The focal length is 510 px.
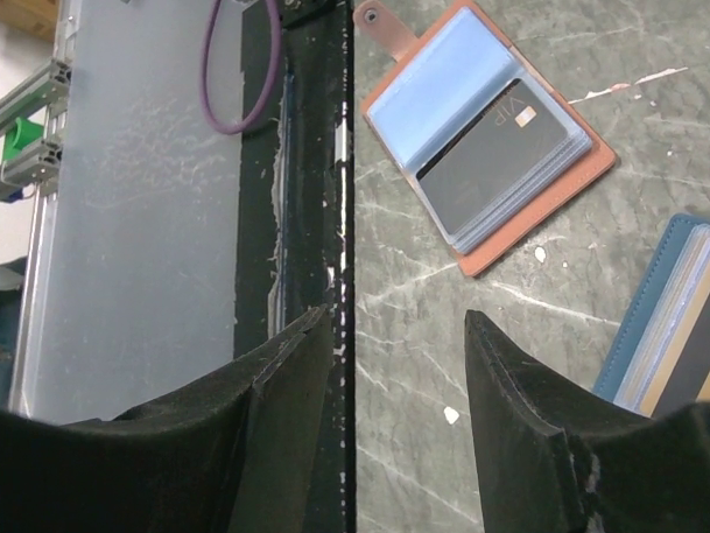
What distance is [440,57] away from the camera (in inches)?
12.68

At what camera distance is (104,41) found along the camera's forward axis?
69.1cm

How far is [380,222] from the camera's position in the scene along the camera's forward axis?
13.74 inches

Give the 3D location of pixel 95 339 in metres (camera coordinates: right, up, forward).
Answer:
(-0.278, -0.079, 0.580)

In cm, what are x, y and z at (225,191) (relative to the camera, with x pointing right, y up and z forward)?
(-11.3, 6.6, 46.2)

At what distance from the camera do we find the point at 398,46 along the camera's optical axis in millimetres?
356

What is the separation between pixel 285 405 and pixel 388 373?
0.23 m

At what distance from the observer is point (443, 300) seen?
1.008 feet

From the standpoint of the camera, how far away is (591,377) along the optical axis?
0.24m

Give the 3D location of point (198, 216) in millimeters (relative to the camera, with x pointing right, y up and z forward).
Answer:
(-142, 46, 484)

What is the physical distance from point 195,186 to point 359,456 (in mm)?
301

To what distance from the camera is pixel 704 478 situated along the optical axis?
2.9cm

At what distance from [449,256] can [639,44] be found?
15.6 centimetres

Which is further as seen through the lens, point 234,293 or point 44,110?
point 44,110

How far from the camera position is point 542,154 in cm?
26.0

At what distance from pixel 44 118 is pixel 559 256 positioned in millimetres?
802

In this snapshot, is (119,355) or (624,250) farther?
(119,355)

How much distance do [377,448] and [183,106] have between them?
396 millimetres

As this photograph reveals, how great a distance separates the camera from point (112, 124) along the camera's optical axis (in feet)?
2.09

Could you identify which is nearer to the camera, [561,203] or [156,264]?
[561,203]

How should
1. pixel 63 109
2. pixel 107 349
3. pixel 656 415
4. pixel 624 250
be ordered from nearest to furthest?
pixel 656 415 → pixel 624 250 → pixel 107 349 → pixel 63 109

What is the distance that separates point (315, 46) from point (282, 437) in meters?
0.39

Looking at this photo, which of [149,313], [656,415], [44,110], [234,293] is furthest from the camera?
[44,110]
